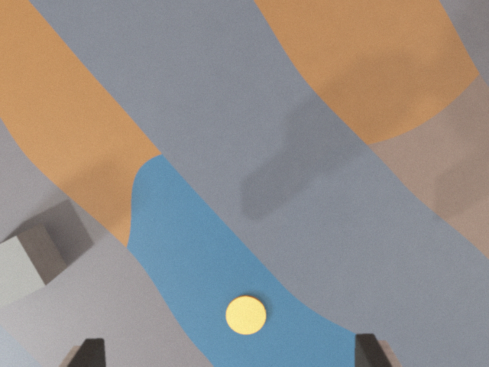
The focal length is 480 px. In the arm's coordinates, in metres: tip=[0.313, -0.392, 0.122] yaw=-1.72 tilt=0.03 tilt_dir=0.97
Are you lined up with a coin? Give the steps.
Coin: pixel (245, 314)
Spot straight below the gripper: (239, 277)
Gap right in the picture: about 0.003 m
Gap up in the picture: about -0.017 m
Picture right, in the arm's axes = (cos(yaw), sin(yaw)) = (cos(-1.72), sin(-1.72)) = (-0.149, -0.989)
Picture up, in the arm's axes = (-sin(yaw), cos(yaw)) = (0.989, -0.149)
Move = gap right * picture right + gap up * picture up = 0.003 * (-0.149, -0.989) + (-0.017) * (0.989, -0.149) = (-0.017, 0.000) m
Target = tip + move = (0.313, -0.392) + (-0.017, 0.000) = (0.296, -0.392) m
Distance to move = sqrt((-0.017)^2 + 0.000^2) = 0.017 m
Lined up (within 0.02 m)? 0.017 < 0.02, so yes
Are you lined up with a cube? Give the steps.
Cube: pixel (27, 264)
Spot straight below the gripper: (239, 277)
Gap right in the picture: about -0.084 m
Gap up in the picture: about 0.015 m
Picture right, in the arm's axes = (cos(yaw), sin(yaw)) = (cos(-1.72), sin(-1.72)) = (-0.149, -0.989)
Picture up, in the arm's axes = (-sin(yaw), cos(yaw)) = (0.989, -0.149)
Move = gap right * picture right + gap up * picture up = -0.084 * (-0.149, -0.989) + 0.015 * (0.989, -0.149) = (0.027, 0.081) m
Target = tip + move = (0.313, -0.392) + (0.027, 0.081) = (0.340, -0.311) m
Distance to move = sqrt(0.027^2 + 0.081^2) = 0.085 m
Lined up (within 0.02 m)? 0.085 >= 0.02, so no
